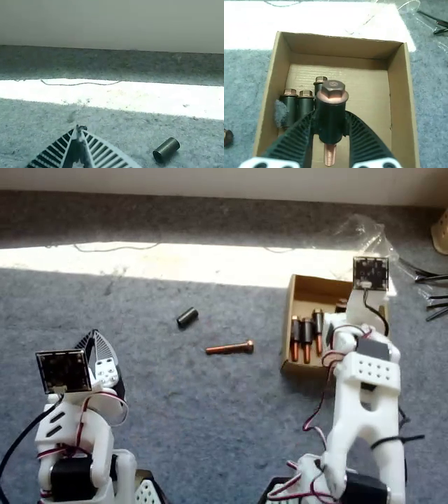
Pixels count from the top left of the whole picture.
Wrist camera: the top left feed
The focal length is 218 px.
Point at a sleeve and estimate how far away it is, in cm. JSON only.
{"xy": [166, 150], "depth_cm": 27.7}
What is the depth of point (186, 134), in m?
0.31
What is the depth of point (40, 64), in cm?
46.0
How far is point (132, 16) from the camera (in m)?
0.45
